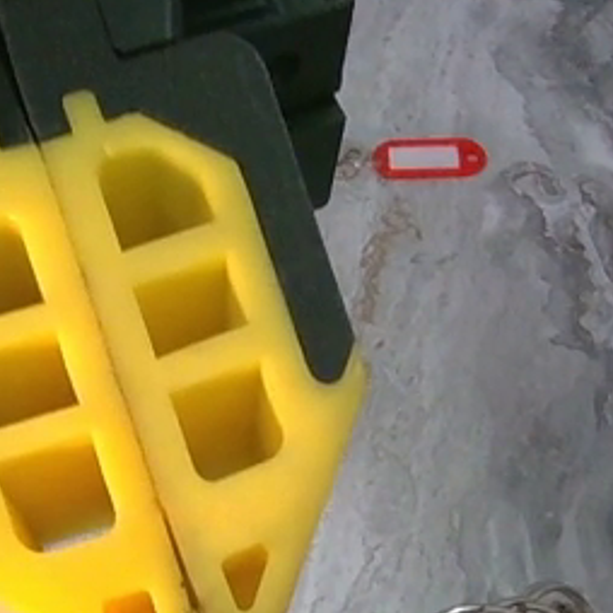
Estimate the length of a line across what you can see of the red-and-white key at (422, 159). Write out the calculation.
Actual size: about 4.8 cm
Edges: (375, 159), (486, 159)
Size in the image = 486 - 375 = 111 px
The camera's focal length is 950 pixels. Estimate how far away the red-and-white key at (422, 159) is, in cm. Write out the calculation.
Distance from the camera = focal length * actual size / size in the image = 950 * 4.8 / 111 = 41.1 cm
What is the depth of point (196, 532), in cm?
9.5
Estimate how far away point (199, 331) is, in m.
0.104
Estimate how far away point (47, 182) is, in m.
0.097
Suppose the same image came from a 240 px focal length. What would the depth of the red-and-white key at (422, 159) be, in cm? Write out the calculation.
Distance from the camera = focal length * actual size / size in the image = 240 * 4.8 / 111 = 10.4 cm
